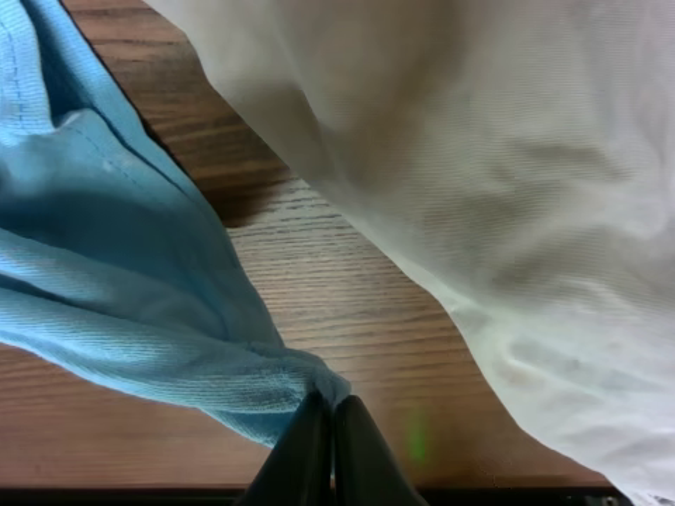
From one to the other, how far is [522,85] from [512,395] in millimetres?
124

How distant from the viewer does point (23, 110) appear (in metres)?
0.12

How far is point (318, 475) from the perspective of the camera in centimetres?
6.6

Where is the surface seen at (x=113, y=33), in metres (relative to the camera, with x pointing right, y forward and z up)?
(-0.057, 0.114, 0.056)

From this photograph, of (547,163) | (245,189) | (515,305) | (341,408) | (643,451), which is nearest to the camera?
(341,408)

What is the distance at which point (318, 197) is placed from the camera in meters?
0.15

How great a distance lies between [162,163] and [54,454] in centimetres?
26.9

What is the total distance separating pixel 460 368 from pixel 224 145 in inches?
5.97

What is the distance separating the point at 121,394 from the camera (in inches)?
9.51

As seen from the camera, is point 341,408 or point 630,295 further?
point 630,295

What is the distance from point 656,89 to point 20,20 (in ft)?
0.49

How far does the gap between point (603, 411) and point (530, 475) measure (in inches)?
6.59

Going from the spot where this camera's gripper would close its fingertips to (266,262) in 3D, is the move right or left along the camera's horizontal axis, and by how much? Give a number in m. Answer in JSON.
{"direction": "left", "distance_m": 0.025}

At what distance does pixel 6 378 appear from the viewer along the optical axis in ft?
0.77

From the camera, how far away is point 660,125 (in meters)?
0.10

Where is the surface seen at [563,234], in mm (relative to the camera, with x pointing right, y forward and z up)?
(56, 114, 5)

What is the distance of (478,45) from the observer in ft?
0.31

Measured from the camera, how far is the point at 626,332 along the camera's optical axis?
0.401 ft

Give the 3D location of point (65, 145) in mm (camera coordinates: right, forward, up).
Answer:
(-79, 131, 31)

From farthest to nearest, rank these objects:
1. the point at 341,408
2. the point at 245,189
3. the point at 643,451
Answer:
the point at 643,451, the point at 245,189, the point at 341,408

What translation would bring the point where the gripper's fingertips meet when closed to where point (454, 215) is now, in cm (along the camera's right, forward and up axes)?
(3.1, 1.9, 4.4)

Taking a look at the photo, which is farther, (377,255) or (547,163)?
(377,255)

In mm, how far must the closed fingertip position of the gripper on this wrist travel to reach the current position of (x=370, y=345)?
113

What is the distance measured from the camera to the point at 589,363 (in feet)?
0.47

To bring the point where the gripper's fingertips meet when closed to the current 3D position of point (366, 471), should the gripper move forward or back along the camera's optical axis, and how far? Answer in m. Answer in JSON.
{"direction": "back", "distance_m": 0.034}

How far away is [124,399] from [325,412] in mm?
204
